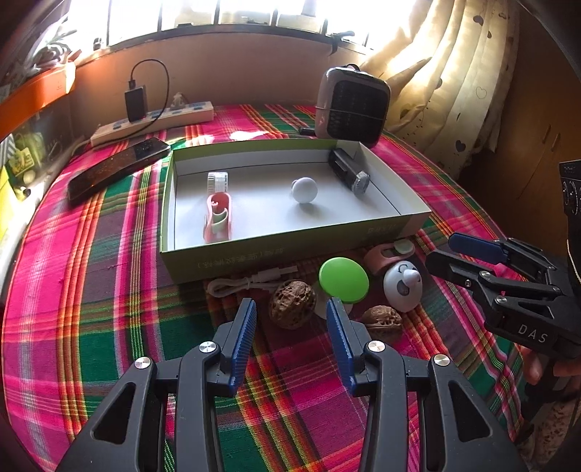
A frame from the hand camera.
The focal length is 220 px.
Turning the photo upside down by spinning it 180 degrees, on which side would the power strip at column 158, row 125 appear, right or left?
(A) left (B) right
B

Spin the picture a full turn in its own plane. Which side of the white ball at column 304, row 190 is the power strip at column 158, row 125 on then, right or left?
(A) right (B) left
B

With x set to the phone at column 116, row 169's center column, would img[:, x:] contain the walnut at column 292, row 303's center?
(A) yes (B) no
A

